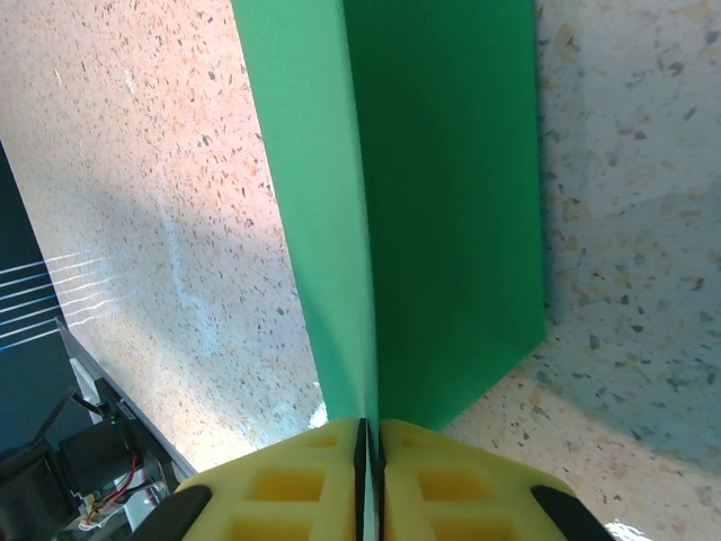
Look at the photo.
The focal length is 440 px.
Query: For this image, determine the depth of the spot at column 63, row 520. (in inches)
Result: 15.9in
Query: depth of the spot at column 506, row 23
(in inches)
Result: 3.0in
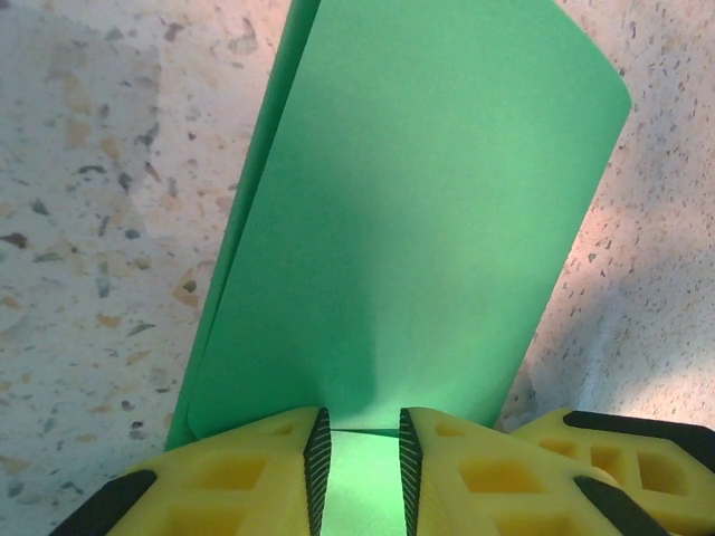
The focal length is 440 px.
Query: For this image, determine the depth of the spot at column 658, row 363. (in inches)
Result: 8.0in
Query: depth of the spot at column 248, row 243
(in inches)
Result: 2.9in
